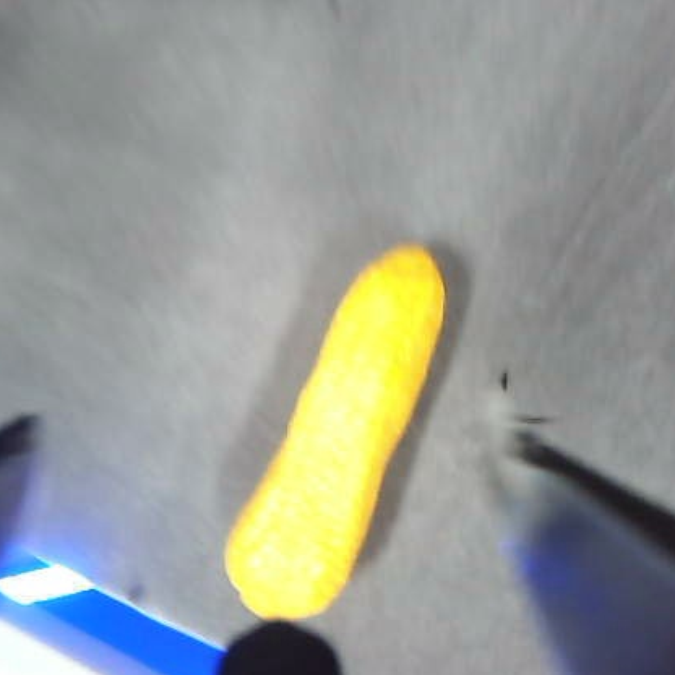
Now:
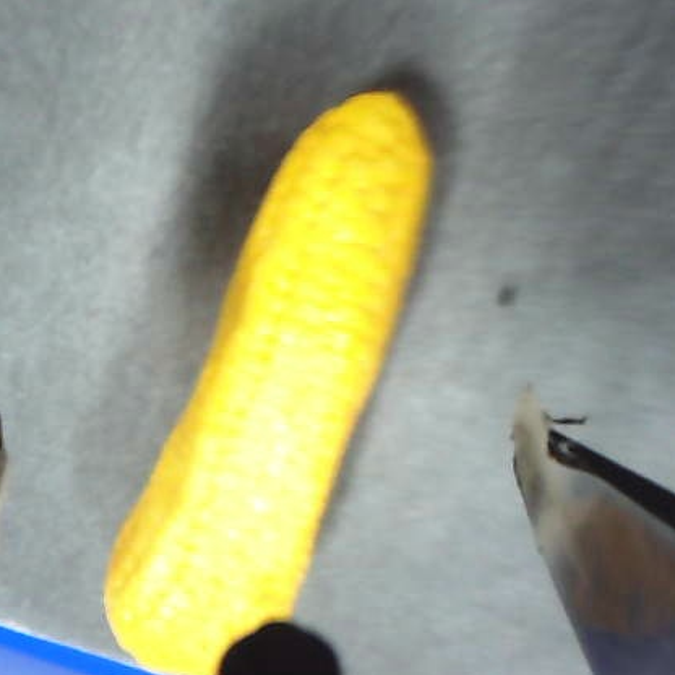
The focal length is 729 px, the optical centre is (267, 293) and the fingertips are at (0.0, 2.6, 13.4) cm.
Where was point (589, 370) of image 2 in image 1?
[562, 431]
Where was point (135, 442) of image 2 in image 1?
[256, 471]
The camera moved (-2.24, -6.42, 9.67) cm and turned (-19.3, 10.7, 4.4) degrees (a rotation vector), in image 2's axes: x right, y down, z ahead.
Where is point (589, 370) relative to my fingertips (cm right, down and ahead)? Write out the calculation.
In image 1: (562, 431)
Lens distortion: small
Corrected for the turn = (562, 431) rotated by (19.3, -10.7, -4.4) degrees = (412, 165)
Parallax in y = 165 - 370 = -205 px
Pixels from centre = 165 - 293 = -128 px
Depth = (focal length × move down - pixels from centre × move ahead) / parallax = (729 × (-6.42) - (-128) × 9.67) / (-205) = (-4680.18 - (-1237.76)) / (-205) = -3442.42 / (-205) = 16.8 cm
Right of the camera = (x - centre x) × depth / focal length = (589 - 267) × 16.8 / 729 = 7.4 cm
Down from the camera = (y - centre y) × depth / focal length = (370 - 293) × 16.8 / 729 = 1.8 cm
Offset = (right, down, depth) - fingertips = (7.4, 1.8, 16.8) - (0.0, 2.6, 13.4) = (7.4, -0.8, 3.4) cm
Is that point where the fingertips would close? no
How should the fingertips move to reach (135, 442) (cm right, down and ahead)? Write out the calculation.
In image 1: (256, 471)
Lens distortion: small
Corrected for the turn = (256, 471) rotated by (19.3, -10.7, -4.4) degrees = (123, 228)
Parallax in y = 228 - 442 = -214 px
Pixels from centre = 228 - 293 = -65 px
Depth = (focal length × move down - pixels from centre × move ahead) / parallax = (729 × (-6.42) - (-65) × 9.67) / (-214) = (-4680.18 - (-628.55)) / (-214) = -4051.63 / (-214) = 18.9 cm
Right of the camera = (x - centre x) × depth / focal length = (135 - 267) × 18.9 / 729 = -3.4 cm
Down from the camera = (y - centre y) × depth / focal length = (442 - 293) × 18.9 / 729 = 3.9 cm
Offset = (right, down, depth) - fingertips = (-3.4, 3.9, 18.9) - (0.0, 2.6, 13.4) = (-3.4, 1.3, 5.5) cm
Is that point where the fingertips would close? no
